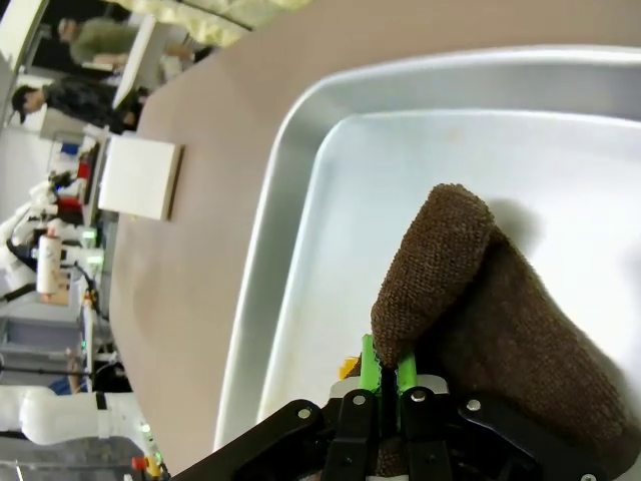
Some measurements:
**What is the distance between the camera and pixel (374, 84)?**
6.8 in

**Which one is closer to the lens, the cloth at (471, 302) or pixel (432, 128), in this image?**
the cloth at (471, 302)

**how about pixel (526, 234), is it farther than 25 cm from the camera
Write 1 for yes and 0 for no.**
0

